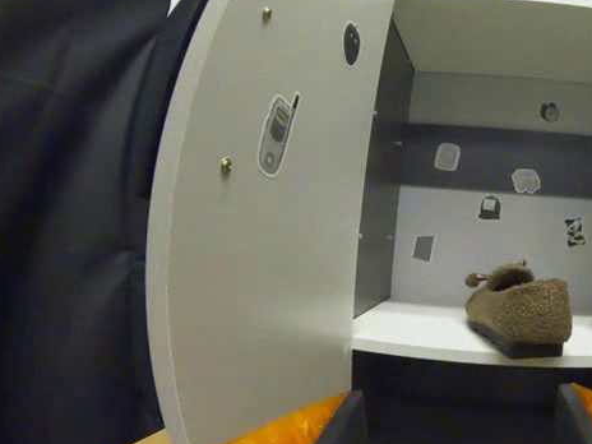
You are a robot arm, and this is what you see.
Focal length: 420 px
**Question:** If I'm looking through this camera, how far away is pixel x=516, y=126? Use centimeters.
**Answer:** 61.3 cm.

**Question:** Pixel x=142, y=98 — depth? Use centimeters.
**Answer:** 98.0 cm.

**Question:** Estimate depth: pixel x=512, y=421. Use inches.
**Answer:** 19.0 in.

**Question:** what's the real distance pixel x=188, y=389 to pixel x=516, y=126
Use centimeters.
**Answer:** 67.2 cm.

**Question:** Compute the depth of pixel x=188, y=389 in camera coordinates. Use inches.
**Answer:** 7.2 in.

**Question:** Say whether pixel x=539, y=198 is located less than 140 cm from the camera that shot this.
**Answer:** Yes.

